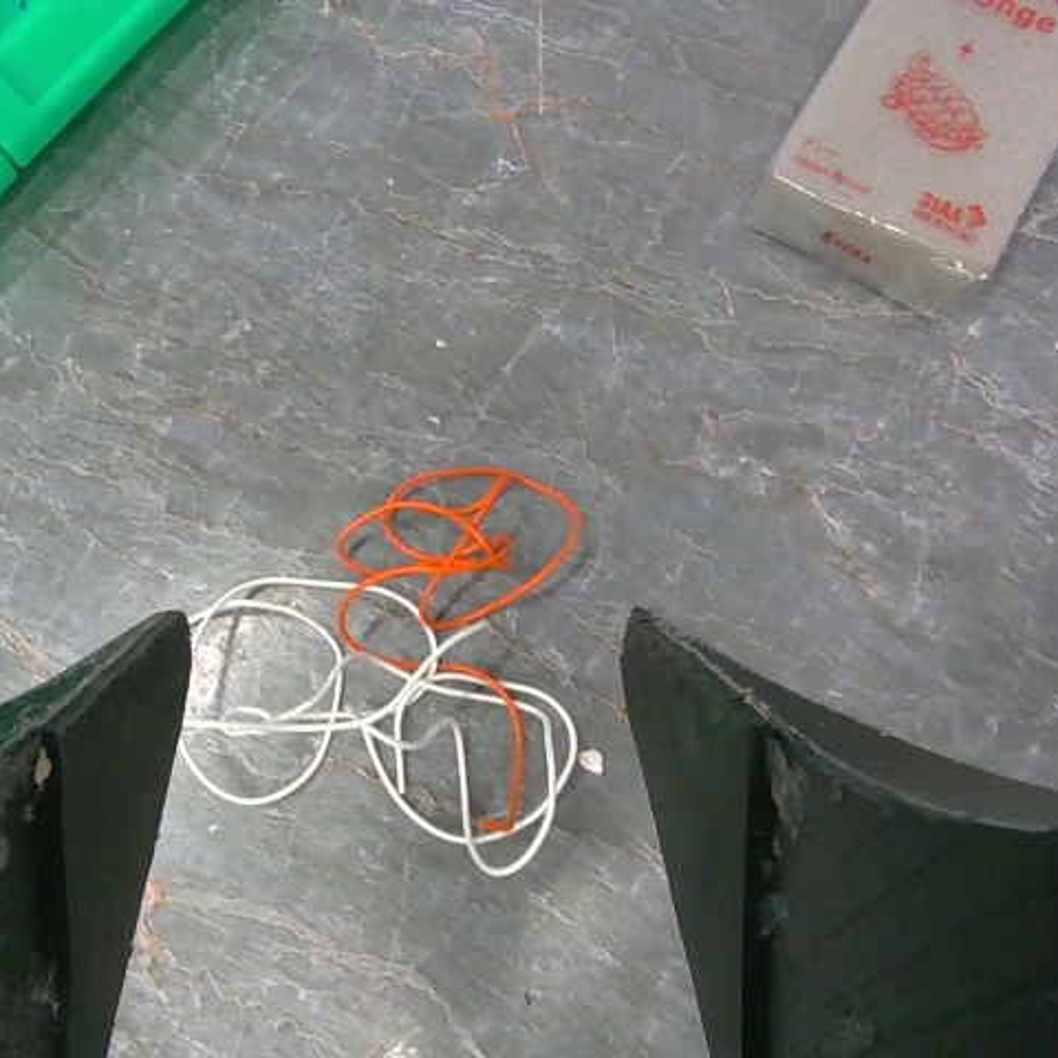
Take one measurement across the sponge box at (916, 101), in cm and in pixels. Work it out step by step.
Actual size: about 6.7 cm
Opposite edges: (836, 60), (1043, 168)
Apparent size = sqrt((1043 - 836)^2 + (168 - 60)^2) = 233 px
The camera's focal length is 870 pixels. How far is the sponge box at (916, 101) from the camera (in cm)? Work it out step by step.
Depth = focal length * actual size / apparent size = 870 * 6.7 / 233 = 25.0 cm
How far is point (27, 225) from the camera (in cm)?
29.7
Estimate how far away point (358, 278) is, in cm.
28.3
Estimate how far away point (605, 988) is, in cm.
22.9
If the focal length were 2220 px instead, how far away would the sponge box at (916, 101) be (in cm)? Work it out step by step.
Depth = focal length * actual size / apparent size = 2220 * 6.7 / 233 = 63.8 cm
